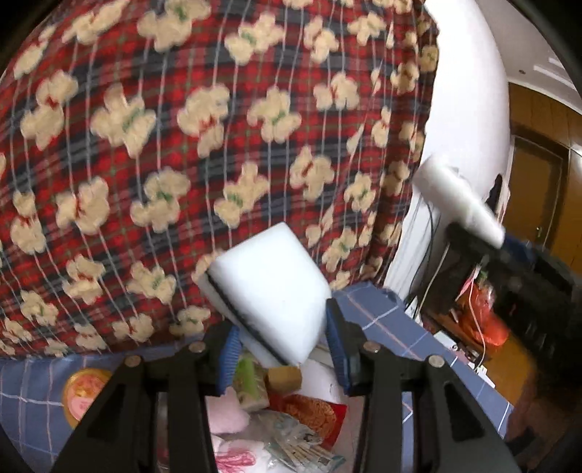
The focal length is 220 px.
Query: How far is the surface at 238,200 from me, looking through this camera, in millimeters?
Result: 282mm
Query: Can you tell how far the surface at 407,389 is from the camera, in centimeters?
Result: 6.4cm
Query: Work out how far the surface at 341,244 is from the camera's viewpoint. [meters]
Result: 0.422m
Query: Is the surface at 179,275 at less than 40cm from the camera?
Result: yes
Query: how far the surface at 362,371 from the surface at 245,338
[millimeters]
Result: 53mm
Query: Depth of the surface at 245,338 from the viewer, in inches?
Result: 3.7in
